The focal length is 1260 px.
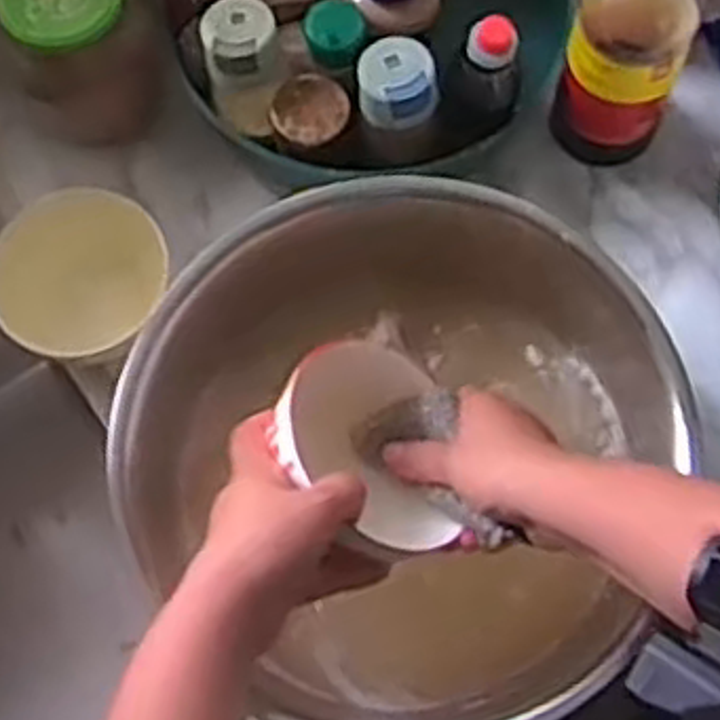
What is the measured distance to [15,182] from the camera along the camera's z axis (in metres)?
0.92

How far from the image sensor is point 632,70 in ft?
2.62

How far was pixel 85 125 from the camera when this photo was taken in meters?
0.89

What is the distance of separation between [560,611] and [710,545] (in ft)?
0.89

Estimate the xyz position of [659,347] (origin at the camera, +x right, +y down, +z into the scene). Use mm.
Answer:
(177, -8, 744)

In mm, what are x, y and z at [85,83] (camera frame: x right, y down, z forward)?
(-194, -195, 876)

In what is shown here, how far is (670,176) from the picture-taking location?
0.94 metres

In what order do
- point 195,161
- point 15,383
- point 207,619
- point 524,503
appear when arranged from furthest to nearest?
point 15,383 > point 195,161 > point 524,503 > point 207,619

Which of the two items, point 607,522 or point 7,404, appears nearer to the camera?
point 607,522

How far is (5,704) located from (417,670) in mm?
387

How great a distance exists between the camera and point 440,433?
73.2cm

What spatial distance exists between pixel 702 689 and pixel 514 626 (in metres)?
0.27

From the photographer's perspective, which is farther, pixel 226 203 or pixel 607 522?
pixel 226 203

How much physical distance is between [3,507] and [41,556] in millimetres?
51

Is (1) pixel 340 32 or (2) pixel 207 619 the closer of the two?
(2) pixel 207 619

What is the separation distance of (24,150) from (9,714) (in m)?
0.44

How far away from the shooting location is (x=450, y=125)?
33.40 inches

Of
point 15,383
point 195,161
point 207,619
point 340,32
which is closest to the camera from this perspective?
point 207,619

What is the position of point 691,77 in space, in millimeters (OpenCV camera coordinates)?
(252, -215, 951)

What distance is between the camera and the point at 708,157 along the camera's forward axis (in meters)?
0.93

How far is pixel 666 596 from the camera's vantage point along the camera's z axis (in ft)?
1.92

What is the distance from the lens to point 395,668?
0.80m

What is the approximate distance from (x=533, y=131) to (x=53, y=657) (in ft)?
1.86
